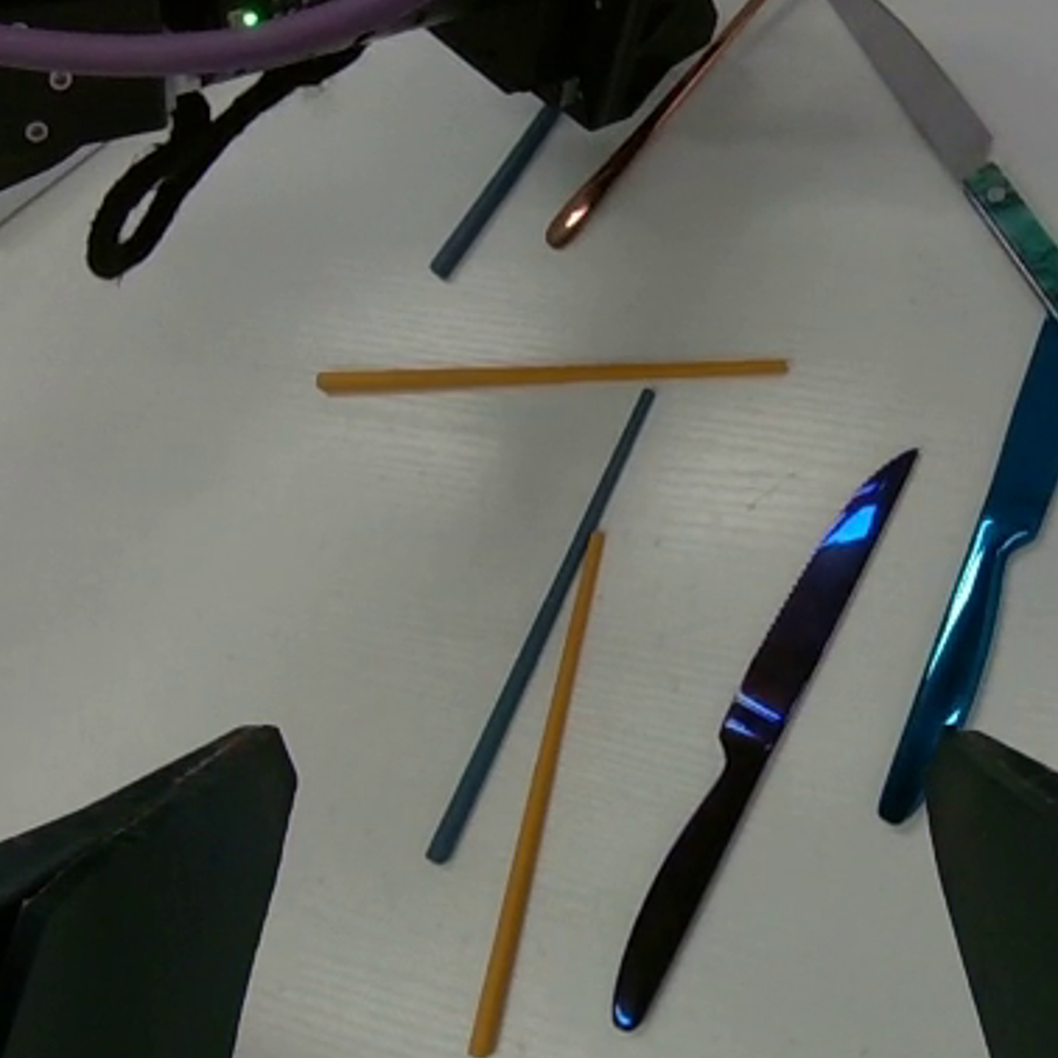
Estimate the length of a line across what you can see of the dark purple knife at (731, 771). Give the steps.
True size ≈ 20.0 cm
Opposite edges: (613, 1016), (876, 475)
Size in the image = sqrt((876 - 613)^2 + (1016 - 475)^2) = 602 px
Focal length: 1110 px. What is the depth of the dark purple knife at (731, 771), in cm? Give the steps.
Depth = focal length * true size / size in the image = 1110 * 20.0 / 602 = 36.9 cm
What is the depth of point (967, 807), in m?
0.130
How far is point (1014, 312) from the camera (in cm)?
36.7
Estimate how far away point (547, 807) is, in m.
0.387
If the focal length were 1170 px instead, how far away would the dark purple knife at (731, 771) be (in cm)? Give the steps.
Depth = focal length * true size / size in the image = 1170 * 20.0 / 602 = 38.9 cm
